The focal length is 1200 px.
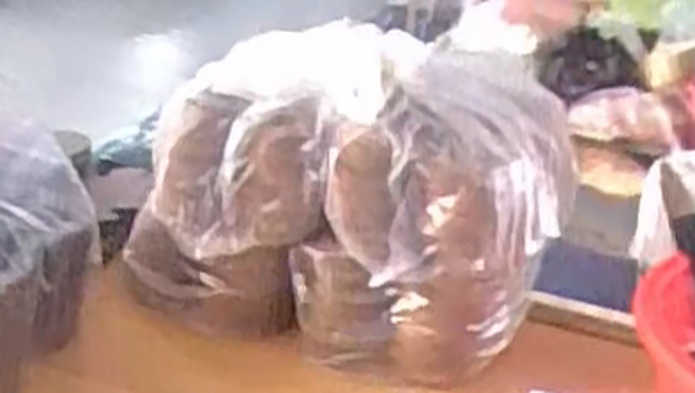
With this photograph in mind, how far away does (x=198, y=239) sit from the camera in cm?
116.8

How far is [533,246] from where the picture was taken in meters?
1.231

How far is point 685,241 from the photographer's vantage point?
4.150 feet

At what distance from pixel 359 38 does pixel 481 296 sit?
0.274 m

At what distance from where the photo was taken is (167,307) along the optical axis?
125.7cm

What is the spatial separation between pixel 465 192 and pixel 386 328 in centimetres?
15.7

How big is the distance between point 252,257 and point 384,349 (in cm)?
15.8

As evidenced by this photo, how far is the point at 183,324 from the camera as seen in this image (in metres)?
1.247

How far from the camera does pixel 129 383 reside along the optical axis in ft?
3.779

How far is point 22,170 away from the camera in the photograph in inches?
44.30

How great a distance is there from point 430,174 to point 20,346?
40.3 cm

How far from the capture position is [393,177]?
3.695ft

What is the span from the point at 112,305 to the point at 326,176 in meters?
0.300

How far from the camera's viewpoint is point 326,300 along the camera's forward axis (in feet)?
3.871

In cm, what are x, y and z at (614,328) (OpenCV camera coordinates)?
(29.1, 14.5, 134.6)

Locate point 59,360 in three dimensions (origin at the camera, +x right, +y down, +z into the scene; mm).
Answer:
(-289, 164, 1181)

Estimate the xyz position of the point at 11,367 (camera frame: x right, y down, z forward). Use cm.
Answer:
(-28.8, 14.6, 100.6)

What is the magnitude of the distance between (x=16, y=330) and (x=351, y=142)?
1.146 ft
